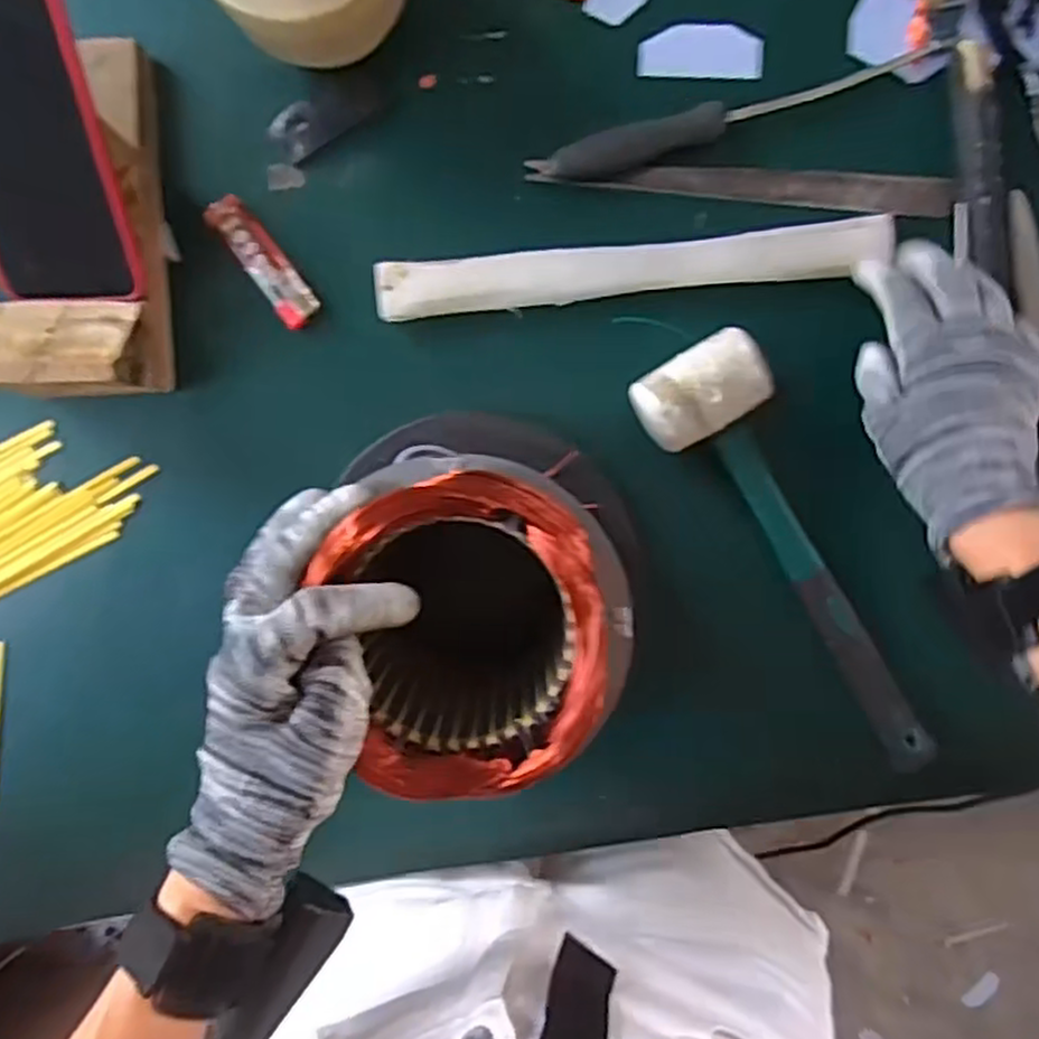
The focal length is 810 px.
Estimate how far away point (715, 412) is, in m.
0.451
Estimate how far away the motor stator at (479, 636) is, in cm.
41.2
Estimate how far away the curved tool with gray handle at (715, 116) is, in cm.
47.3
